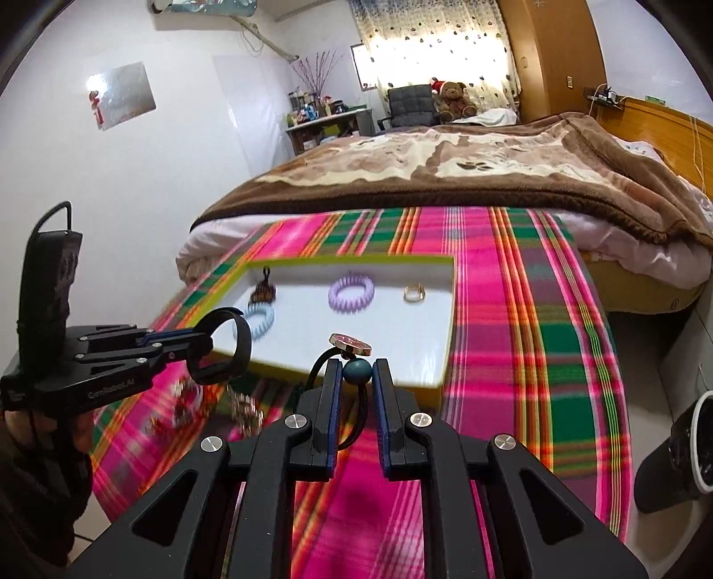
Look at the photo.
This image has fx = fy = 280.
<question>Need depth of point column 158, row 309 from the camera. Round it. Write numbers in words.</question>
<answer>One hundred twenty-eight centimetres.</answer>
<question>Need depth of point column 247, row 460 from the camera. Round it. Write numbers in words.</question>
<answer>Six centimetres.</answer>
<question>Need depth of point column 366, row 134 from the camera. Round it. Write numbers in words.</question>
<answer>Two hundred fifteen centimetres.</answer>
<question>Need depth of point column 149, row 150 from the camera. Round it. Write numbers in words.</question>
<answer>One hundred six centimetres.</answer>
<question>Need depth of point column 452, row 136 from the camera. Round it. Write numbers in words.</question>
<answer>One hundred twenty-eight centimetres.</answer>
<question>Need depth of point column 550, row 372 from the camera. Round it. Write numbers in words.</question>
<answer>Seventeen centimetres.</answer>
